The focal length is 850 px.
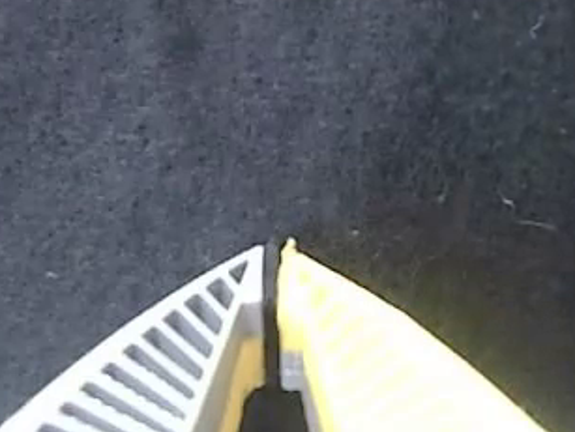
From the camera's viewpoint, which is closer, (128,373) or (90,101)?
(128,373)

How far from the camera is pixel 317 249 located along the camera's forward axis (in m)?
0.14

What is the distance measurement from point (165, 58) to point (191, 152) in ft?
0.05

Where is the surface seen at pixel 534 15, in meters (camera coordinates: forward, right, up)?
(0.137, 0.041, 0.033)

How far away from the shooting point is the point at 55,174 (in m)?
0.14

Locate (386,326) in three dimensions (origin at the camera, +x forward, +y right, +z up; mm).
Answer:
(107, 12, -14)

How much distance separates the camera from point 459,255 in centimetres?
13.8

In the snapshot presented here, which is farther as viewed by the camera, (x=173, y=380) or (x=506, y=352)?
(x=506, y=352)

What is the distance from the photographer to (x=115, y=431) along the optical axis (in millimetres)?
92

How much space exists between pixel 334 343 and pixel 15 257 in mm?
61

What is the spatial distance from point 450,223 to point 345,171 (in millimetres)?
19

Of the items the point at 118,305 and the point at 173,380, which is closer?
the point at 173,380

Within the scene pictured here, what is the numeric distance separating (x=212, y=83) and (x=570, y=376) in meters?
0.07

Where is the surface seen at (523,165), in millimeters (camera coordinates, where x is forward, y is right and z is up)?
(137, 38, 8)

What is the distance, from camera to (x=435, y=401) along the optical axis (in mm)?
93

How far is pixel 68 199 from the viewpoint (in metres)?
0.14

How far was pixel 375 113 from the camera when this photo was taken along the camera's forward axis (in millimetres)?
138

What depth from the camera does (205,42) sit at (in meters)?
0.14

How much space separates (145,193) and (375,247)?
3.8 cm

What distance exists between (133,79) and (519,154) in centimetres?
6.4

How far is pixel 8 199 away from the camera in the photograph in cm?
14.0
